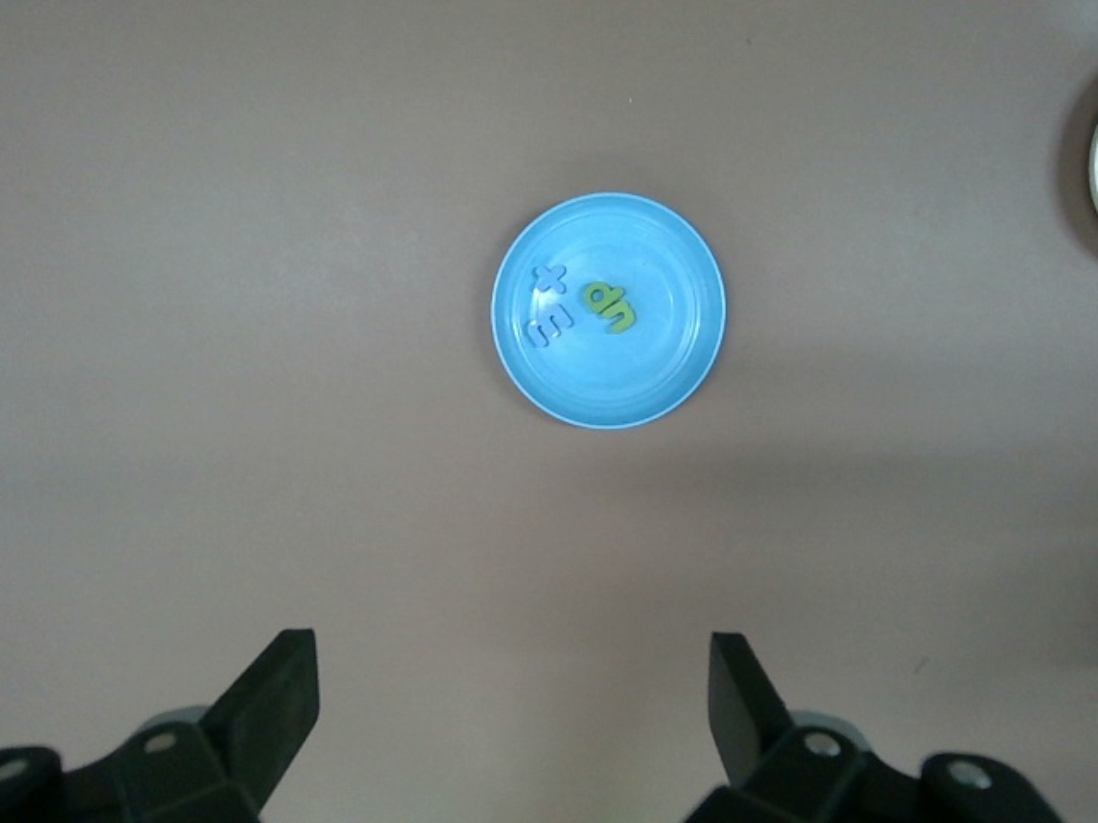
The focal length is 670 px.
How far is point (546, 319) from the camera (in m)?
0.59
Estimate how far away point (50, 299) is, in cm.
59.1
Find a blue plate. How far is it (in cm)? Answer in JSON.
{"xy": [608, 299], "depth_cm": 58.2}
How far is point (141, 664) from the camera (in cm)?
65.0
